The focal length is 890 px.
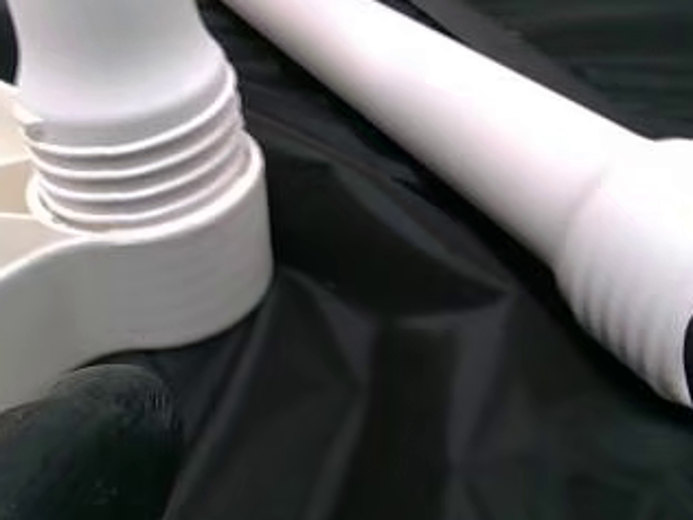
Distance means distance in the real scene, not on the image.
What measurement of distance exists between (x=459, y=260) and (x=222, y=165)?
0.064 m

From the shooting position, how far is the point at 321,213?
224 mm

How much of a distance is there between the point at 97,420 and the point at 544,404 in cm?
11.0

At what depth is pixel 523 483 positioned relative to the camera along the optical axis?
15.6 centimetres

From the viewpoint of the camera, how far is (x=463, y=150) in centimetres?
21.1

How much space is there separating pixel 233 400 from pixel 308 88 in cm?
14.1

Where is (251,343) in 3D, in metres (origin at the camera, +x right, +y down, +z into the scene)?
(-0.020, 0.018, 0.189)

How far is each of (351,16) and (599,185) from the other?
0.396ft

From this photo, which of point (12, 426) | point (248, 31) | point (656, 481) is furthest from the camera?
point (248, 31)

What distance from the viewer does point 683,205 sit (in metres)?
0.155

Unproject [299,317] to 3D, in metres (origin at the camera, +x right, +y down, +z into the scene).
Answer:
(-0.010, 0.013, 0.195)

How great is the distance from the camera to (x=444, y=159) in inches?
8.63

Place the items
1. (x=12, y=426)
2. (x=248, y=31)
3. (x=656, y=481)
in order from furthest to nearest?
(x=248, y=31) > (x=656, y=481) > (x=12, y=426)

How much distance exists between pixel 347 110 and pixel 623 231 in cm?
12.8

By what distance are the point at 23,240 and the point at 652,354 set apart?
0.408 ft

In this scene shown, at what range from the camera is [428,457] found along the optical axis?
0.161 metres

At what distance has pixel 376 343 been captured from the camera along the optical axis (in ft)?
0.622

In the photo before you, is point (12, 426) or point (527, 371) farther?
point (527, 371)

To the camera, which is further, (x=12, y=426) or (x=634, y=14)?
(x=634, y=14)

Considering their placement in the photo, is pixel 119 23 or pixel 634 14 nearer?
pixel 119 23

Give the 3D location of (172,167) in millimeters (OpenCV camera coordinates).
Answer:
(-32, -17, 167)

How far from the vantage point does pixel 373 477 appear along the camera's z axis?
0.157 m

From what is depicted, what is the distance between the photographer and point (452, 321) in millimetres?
192
